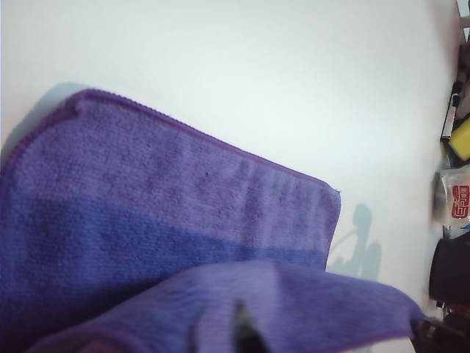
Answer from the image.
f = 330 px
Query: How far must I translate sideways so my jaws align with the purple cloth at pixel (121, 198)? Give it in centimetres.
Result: left by 4.8 centimetres
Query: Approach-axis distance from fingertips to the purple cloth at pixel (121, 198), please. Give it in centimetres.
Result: about 6.8 centimetres
